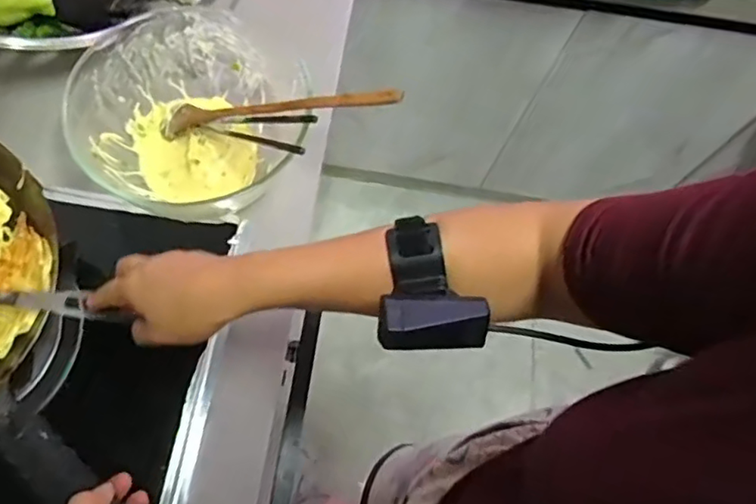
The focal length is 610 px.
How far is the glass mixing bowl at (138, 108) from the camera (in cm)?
71.3
